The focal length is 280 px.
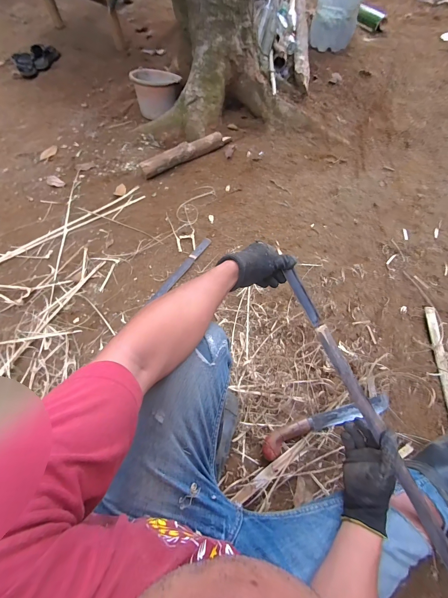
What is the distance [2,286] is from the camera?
1.005 m

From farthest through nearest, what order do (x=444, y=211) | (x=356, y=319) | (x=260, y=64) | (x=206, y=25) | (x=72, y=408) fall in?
(x=260, y=64)
(x=206, y=25)
(x=444, y=211)
(x=356, y=319)
(x=72, y=408)

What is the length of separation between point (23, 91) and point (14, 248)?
1302 millimetres

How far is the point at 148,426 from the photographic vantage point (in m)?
0.386

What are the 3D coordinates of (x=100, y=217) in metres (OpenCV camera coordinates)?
(-0.526, -0.346, 1.175)

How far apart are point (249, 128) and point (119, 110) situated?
81.0 cm

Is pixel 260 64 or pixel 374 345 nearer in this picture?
pixel 374 345

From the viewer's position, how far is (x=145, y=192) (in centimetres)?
125.0

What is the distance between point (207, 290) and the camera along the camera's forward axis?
39.4cm

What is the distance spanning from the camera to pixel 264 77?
1.425 metres

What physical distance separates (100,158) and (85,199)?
32.3cm

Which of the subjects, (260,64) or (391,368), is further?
(260,64)

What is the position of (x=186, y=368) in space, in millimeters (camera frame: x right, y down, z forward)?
(-53, 98, 392)

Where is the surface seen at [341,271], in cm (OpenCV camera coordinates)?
(38.5, -9.1, 90.9)

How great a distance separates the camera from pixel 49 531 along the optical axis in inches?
6.37

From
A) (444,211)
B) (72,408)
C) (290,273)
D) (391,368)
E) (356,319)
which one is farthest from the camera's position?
(444,211)

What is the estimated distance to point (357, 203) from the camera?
1.063 metres

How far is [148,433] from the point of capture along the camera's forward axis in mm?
386

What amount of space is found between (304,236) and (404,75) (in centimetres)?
128.7

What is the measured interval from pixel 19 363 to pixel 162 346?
772mm

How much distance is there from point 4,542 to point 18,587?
0.021 meters

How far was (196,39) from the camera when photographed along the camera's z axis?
1.301 meters
